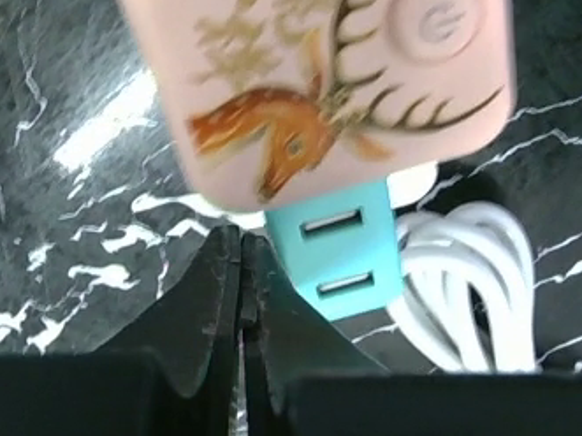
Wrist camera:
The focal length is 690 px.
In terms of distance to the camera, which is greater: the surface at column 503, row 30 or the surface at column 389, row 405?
surface at column 503, row 30

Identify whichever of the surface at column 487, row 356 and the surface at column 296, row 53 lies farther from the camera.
surface at column 487, row 356

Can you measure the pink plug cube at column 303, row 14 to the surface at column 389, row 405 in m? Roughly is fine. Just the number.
0.07

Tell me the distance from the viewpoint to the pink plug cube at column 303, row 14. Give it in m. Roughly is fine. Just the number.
0.10

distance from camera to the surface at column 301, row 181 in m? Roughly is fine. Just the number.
0.12

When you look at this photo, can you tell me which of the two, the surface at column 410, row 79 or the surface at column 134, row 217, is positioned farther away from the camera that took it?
surface at column 134, row 217

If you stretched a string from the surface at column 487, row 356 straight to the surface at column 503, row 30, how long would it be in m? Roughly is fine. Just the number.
0.16

